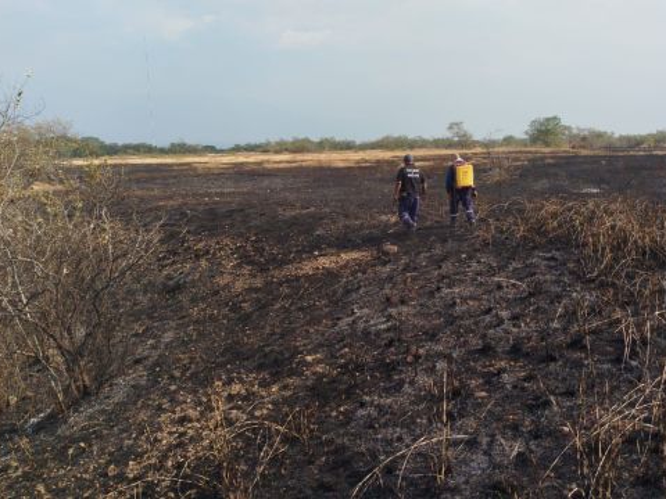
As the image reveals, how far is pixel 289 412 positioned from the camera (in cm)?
625

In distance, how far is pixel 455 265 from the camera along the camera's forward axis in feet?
31.5

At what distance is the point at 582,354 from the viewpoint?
243 inches

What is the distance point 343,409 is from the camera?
6117 millimetres

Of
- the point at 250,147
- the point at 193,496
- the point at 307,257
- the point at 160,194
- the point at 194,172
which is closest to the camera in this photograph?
the point at 193,496

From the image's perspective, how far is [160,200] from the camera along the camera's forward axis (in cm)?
2150

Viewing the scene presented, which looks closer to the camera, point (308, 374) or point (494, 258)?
point (308, 374)

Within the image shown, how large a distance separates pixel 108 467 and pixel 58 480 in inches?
19.8

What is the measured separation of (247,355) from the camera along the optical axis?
8120 mm

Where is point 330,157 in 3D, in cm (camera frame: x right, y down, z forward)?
(-13, -668, 4336)

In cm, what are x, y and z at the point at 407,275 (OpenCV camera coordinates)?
(120, 41, 958)

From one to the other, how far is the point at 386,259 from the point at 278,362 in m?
3.70

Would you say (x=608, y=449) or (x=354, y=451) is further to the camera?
(x=354, y=451)

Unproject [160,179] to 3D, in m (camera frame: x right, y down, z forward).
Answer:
(-8.34, -3.40, 29.49)

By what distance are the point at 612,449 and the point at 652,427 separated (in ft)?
1.37

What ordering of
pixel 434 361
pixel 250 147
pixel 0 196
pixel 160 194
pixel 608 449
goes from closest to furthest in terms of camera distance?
pixel 608 449
pixel 434 361
pixel 0 196
pixel 160 194
pixel 250 147

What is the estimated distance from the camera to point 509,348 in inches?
260

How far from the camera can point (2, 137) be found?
1061cm

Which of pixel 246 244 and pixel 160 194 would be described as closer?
pixel 246 244

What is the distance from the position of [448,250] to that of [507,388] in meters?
5.00

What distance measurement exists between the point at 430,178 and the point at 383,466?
2153 centimetres

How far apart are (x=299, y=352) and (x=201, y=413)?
5.02ft

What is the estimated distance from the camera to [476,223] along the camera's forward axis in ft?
41.4
